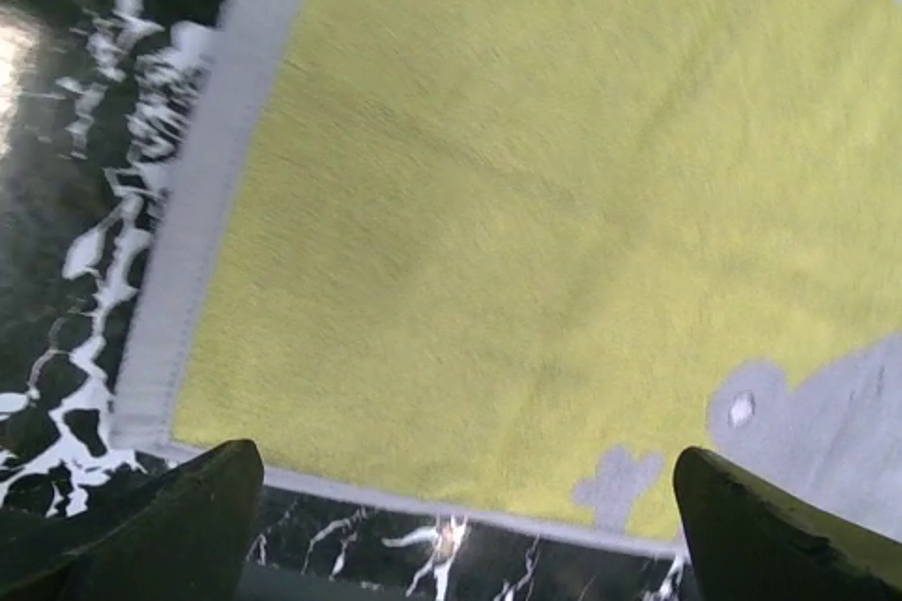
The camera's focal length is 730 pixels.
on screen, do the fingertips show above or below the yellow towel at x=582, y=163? below
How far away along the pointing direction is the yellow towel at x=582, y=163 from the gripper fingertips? 0.136 m
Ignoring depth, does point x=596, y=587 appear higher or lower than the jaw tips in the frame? lower
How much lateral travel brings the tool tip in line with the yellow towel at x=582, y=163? right 0.038 m
